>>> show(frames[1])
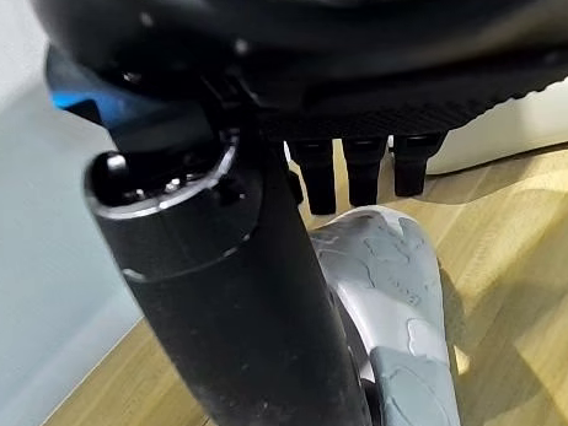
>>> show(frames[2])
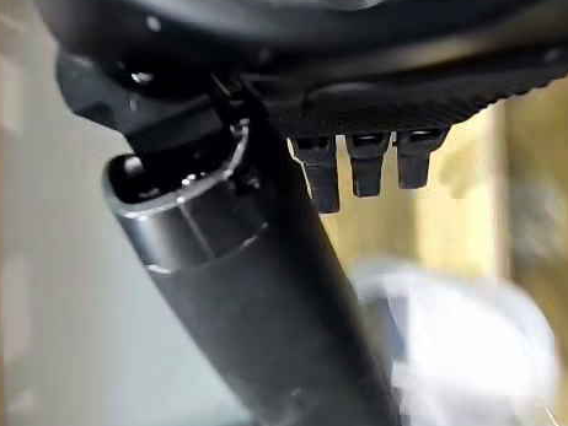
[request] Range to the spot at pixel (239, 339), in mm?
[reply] 73 millimeters
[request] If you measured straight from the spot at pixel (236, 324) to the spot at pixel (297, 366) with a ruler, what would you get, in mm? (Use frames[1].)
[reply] 18 millimeters
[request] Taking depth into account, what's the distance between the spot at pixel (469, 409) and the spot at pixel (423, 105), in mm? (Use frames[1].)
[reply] 113 millimeters
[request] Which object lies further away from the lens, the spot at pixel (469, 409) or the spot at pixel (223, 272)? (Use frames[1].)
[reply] the spot at pixel (469, 409)
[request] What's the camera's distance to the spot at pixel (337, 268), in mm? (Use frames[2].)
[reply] 81 millimeters
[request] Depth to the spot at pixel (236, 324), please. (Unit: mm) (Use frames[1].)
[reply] 66 millimeters
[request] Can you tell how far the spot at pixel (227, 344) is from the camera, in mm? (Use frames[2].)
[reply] 74 millimeters
